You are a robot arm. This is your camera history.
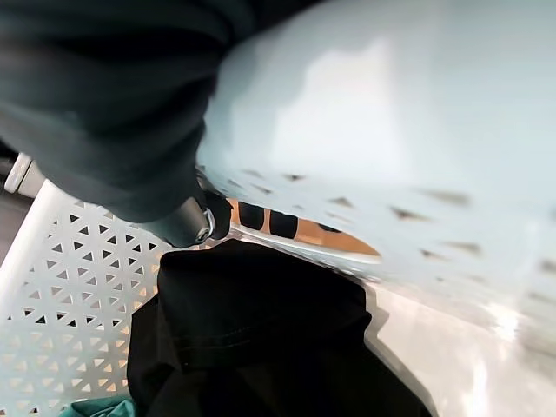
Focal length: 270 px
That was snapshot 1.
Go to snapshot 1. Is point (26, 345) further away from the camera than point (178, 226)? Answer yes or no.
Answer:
yes
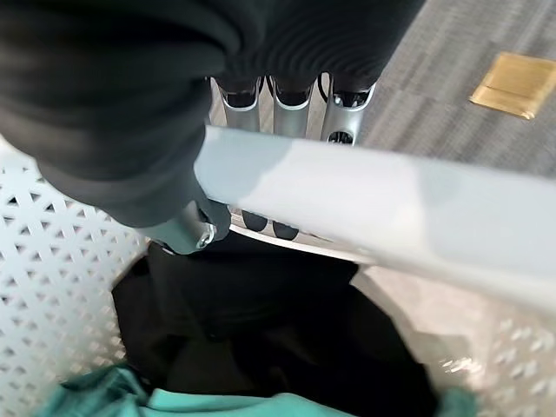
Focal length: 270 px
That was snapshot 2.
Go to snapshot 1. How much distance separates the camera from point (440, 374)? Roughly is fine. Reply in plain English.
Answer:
151mm or so.
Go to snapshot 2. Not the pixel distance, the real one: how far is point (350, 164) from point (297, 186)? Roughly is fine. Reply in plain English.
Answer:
Approximately 15mm.
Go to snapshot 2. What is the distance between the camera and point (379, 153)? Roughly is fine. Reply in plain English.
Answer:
It's 76mm away.
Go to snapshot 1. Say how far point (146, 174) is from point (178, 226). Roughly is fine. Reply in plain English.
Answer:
Best guess: 28mm.
